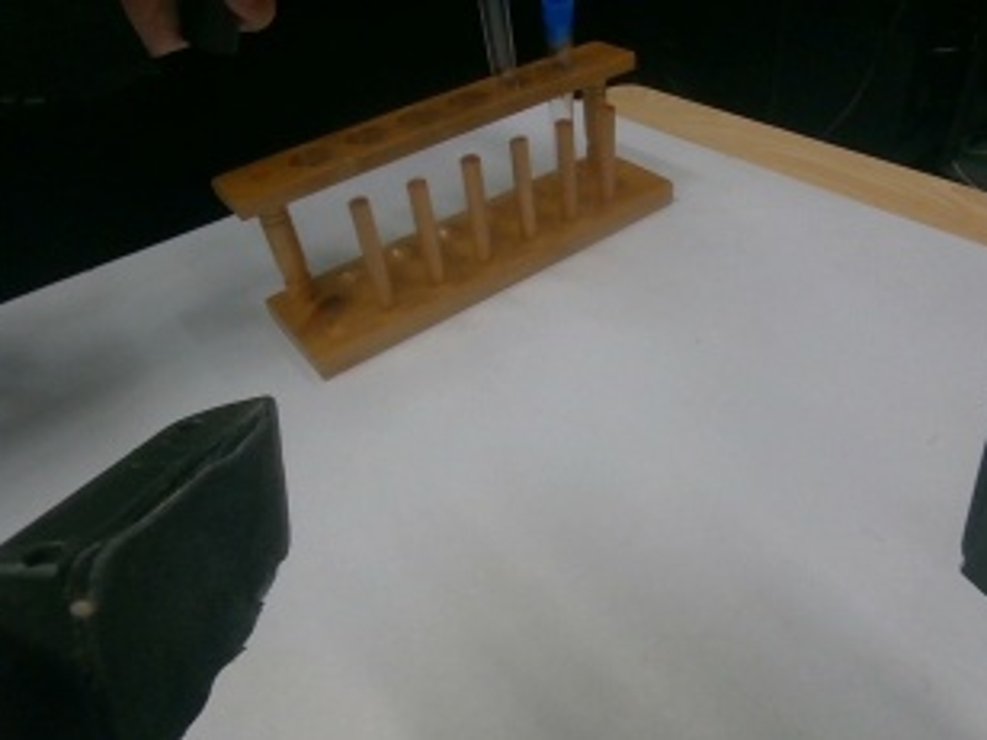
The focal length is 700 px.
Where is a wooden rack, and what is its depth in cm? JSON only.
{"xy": [347, 312], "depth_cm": 35.5}
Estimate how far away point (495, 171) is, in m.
0.492
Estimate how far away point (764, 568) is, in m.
0.245
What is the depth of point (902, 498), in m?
0.262
